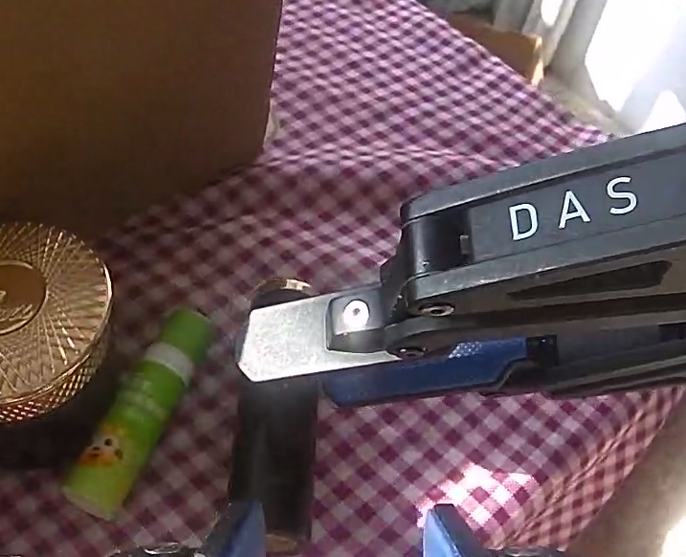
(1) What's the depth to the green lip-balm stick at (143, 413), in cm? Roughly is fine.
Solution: I'd estimate 18 cm.
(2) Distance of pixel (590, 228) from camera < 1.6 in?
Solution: no
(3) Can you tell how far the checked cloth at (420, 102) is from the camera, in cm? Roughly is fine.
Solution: About 30 cm.
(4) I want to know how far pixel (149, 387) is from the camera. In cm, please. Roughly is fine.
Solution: 18 cm.
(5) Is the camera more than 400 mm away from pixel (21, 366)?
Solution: no
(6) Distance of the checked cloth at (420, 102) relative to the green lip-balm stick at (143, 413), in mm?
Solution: 187 mm or so.
